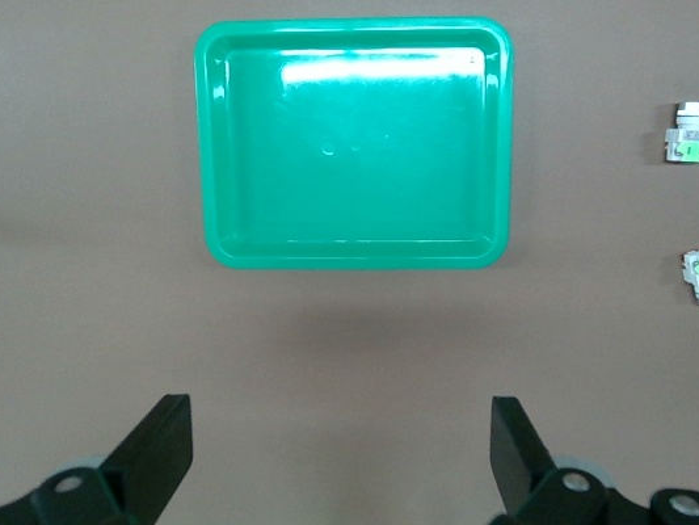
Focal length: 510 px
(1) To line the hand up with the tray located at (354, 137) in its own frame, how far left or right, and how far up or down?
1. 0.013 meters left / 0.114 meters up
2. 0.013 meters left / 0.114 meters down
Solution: 1
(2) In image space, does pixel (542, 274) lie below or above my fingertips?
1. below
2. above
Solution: 2
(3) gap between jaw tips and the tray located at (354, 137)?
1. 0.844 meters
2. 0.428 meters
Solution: 2
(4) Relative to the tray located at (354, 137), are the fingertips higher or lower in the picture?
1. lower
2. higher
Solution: 1
